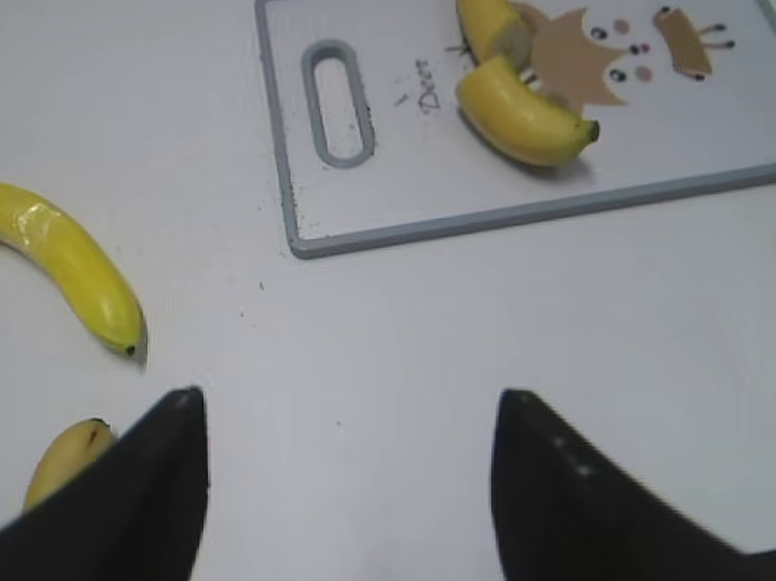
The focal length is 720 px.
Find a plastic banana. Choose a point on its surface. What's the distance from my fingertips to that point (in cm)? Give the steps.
Where the fingertips would meet: at (348, 446), depth: about 12.0 cm
Plastic banana: at (530, 129), depth: about 43.3 cm
Ahead = object depth - fingertip depth = 43.3 - 12.0 = 31.3 cm
Right of the fingertips: about 11.4 cm
Down from the fingertips: about -10.5 cm
Distance = sqrt(ahead^2 + right^2 + down^2) = sqrt(31.3^2 + 11.4^2 + (-10.5)^2) = 34.9 cm
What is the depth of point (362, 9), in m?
0.54
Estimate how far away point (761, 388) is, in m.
0.39
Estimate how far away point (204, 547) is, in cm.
37.7
